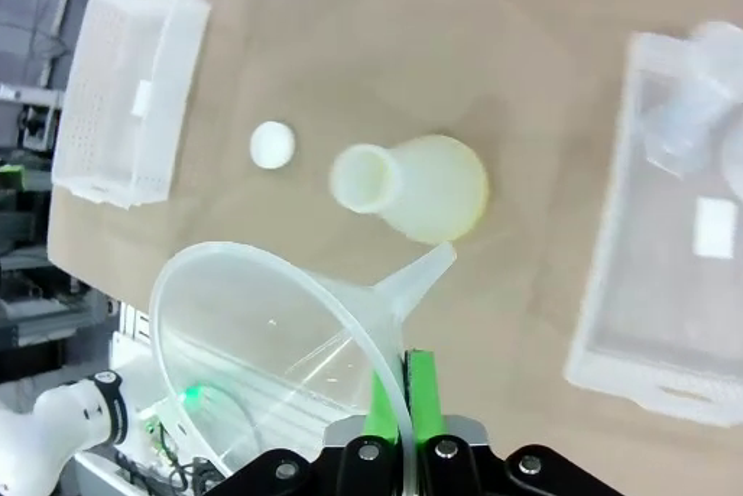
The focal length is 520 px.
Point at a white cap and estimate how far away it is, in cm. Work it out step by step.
Location: (272, 139)
Edges: (272, 122), (272, 168)
Size in pixels = 168 − 122 = 46 px
Physical size ≈ 5.4 cm
Distance from the camera = focal length × physical size / size in pixels = 520 × 5.4 / 46 = 61.0 cm
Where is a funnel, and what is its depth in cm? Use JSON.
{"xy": [269, 349], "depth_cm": 17.0}
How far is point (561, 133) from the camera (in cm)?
45.9
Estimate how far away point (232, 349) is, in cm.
16.8
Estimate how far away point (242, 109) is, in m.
0.607
